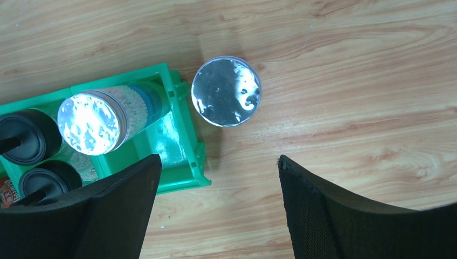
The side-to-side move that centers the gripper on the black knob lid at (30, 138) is 207 mm left.
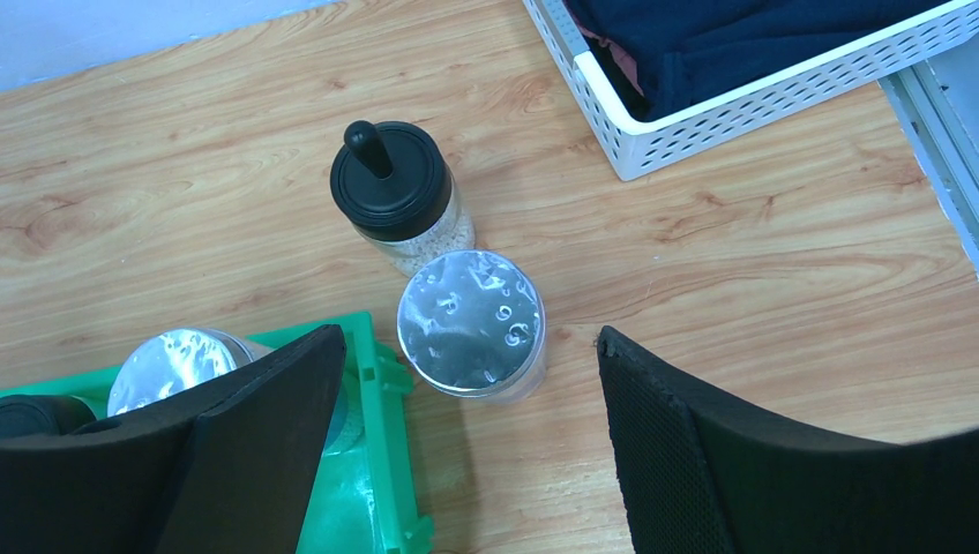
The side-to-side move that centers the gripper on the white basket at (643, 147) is 102 mm right.
